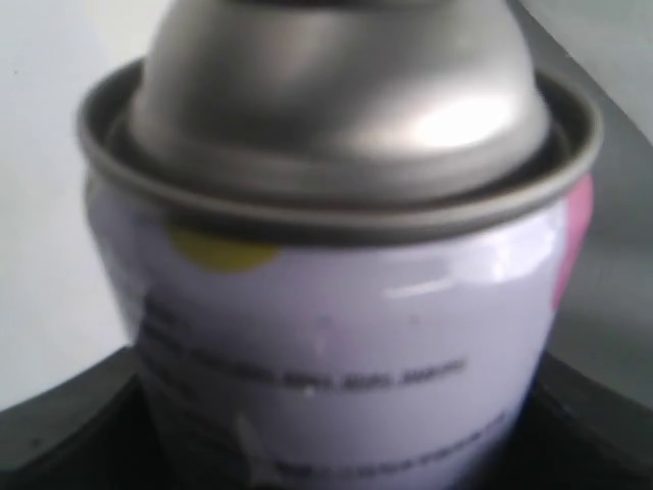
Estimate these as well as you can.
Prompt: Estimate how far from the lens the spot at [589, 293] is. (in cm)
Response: 79.8 cm.

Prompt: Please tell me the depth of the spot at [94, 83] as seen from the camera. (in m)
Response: 0.313 m.

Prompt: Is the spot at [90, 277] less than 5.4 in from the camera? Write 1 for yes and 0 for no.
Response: 0

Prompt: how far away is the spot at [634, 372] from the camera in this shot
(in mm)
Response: 800 mm.

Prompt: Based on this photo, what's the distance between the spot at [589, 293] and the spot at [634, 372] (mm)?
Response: 144 mm.

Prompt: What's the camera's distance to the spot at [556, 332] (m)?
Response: 0.860 m.

